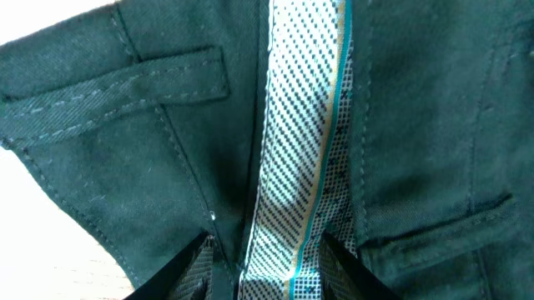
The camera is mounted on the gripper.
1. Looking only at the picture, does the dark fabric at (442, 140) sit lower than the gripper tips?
No.
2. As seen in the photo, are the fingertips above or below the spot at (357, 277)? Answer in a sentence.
The fingertips appear above the spot at (357, 277) in the photo.
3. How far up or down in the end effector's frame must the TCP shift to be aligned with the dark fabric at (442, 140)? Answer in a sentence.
You'd move 1.3 in up.
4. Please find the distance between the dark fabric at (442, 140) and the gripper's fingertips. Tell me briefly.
About 3.0 in from the dark fabric at (442, 140).
